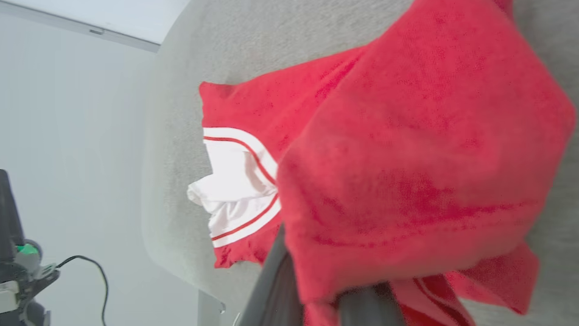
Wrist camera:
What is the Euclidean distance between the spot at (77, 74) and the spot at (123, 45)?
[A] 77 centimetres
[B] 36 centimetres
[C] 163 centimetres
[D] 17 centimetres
D
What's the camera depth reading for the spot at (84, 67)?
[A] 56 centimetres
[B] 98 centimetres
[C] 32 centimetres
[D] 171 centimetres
B
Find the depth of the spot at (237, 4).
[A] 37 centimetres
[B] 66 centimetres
A
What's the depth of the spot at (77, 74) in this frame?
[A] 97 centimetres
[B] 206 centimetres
A
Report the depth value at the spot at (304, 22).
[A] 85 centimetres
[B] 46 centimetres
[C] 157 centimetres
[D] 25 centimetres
D
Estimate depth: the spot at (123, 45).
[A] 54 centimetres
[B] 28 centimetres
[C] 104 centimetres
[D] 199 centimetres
C
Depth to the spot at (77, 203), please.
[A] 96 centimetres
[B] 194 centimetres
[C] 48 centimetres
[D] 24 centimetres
A
